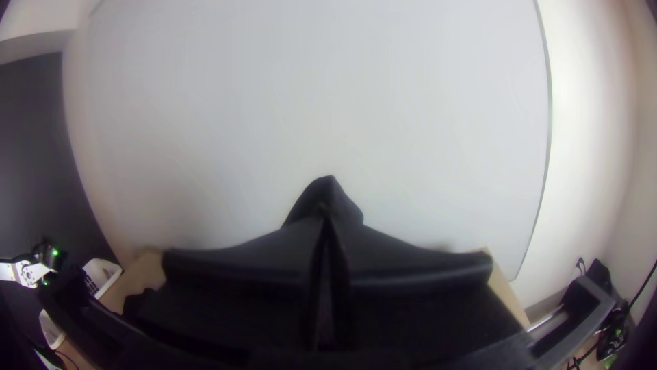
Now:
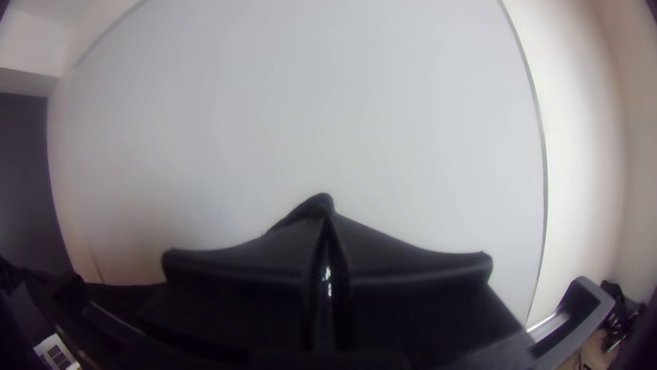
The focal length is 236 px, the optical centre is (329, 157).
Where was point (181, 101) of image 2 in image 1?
[206, 25]
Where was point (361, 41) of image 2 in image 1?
out of view
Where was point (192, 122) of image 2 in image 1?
[217, 43]
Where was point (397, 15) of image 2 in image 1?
out of view
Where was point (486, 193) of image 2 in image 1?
[490, 124]
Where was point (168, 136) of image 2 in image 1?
[193, 57]
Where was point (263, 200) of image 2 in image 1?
[282, 109]
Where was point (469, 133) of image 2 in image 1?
[477, 64]
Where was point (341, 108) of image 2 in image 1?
[358, 28]
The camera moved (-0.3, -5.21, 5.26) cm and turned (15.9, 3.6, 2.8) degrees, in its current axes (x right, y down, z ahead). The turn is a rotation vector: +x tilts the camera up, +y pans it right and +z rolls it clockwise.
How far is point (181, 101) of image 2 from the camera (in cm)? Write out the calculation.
Same point in image 1: (206, 25)
Lens distortion: too large to triangulate
Depth ≈ 53.2 cm
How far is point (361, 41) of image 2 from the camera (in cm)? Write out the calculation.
Same point in image 1: out of view, so can't triangulate
Depth ≈ 50.1 cm
